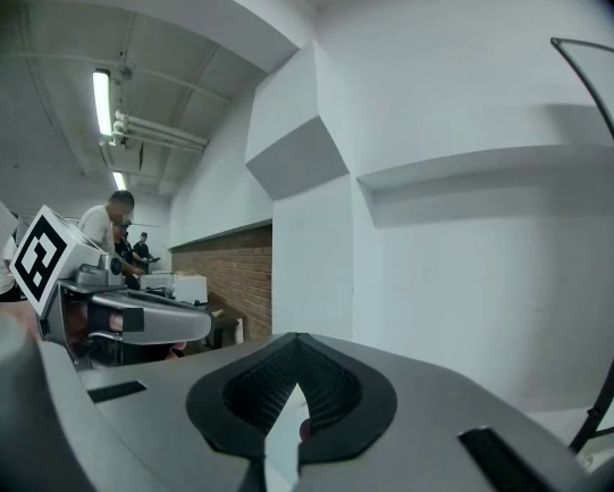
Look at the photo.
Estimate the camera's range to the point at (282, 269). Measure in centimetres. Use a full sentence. The estimated depth of the point at (282, 269) from the camera is 72.1 cm.
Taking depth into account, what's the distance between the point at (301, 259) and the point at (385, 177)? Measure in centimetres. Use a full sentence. Measured in 3D, the distance from the point at (301, 259) to the point at (385, 177) is 41.7 cm.
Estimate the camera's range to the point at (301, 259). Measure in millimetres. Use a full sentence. Relative to the camera, the point at (301, 259) sits at a depth of 648 mm.
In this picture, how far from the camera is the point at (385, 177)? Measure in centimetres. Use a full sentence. The point at (385, 177) has a depth from the camera of 52.6 cm.
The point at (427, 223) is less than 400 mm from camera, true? no
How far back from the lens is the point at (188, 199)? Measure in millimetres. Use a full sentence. The camera sees the point at (188, 199) at a depth of 2382 mm.
